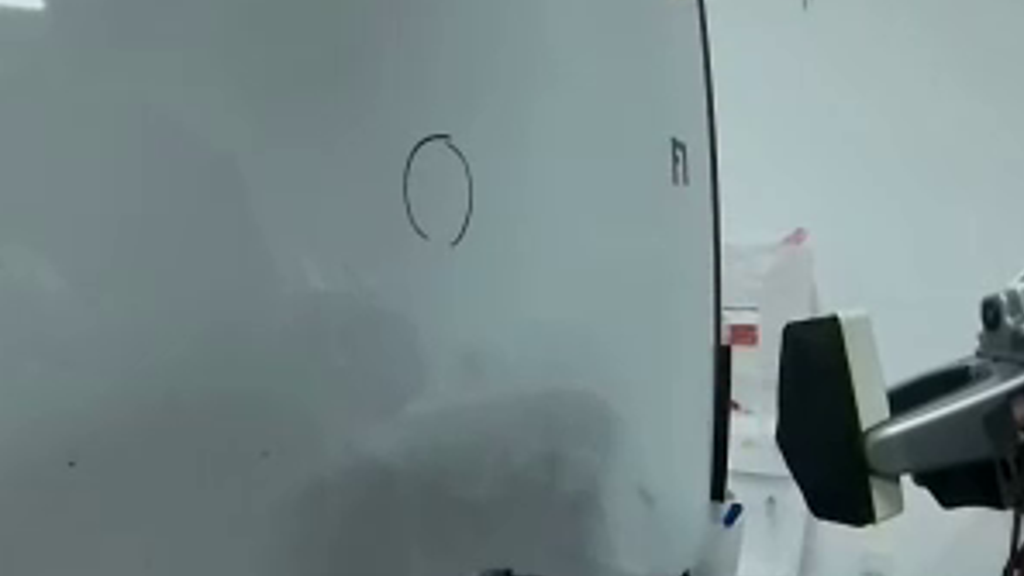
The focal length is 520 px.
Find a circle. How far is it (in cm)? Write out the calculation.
Position in the image: (436, 184)
Endpoints: (439, 132), (439, 243)
Span in pixels = 243 − 132 = 111 px
Physical span ≈ 6.8 cm
Distance = focal length × physical span / span in pixels = 520 × 6.8 / 111 = 31.9 cm
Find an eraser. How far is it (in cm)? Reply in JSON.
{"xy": [832, 422], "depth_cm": 23.9}
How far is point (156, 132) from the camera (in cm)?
18.4
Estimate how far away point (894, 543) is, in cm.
128.0
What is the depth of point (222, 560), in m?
0.209
